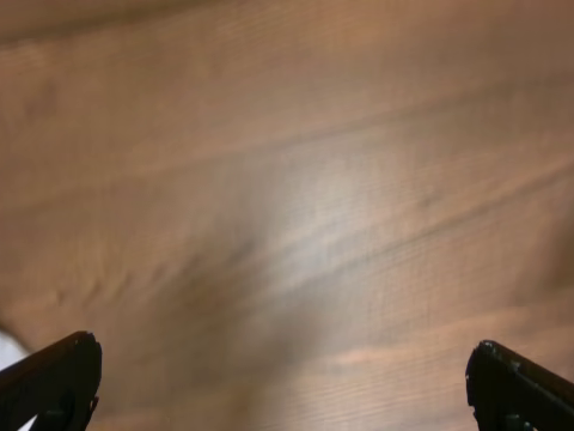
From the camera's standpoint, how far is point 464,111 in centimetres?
39.4

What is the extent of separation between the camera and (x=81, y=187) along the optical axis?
371 millimetres

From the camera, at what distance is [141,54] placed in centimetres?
39.2

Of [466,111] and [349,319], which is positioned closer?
[349,319]

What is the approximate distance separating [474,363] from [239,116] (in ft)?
1.098

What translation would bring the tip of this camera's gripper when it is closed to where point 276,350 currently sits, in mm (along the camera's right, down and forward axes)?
(-9, 89, 261)

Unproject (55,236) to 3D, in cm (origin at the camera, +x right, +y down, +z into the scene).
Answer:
(-21.8, 2.0, 36.4)

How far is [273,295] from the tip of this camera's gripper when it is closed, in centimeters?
27.1

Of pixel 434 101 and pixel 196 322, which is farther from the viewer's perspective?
pixel 434 101

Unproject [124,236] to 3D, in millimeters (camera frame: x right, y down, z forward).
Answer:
(-153, 20, 366)

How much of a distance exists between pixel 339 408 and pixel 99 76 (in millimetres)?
395

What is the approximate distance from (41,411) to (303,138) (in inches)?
13.25

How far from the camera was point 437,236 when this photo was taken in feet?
1.232

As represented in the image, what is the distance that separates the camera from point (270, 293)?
1.190 feet

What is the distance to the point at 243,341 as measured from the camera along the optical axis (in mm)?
356

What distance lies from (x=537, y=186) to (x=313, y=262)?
0.238 meters

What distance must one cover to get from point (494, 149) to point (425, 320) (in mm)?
185

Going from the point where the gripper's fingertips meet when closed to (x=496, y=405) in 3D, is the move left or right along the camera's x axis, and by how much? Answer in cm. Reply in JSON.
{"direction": "right", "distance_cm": 4.6}

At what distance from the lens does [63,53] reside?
39.0cm

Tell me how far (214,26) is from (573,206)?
1.330ft

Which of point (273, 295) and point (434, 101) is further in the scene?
point (434, 101)

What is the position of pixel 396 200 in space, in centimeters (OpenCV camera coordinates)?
(10.7, -1.5, 37.9)

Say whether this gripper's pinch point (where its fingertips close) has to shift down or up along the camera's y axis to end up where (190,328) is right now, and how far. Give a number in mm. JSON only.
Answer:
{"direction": "down", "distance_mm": 70}

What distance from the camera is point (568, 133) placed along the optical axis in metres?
0.395

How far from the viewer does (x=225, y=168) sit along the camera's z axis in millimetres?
378
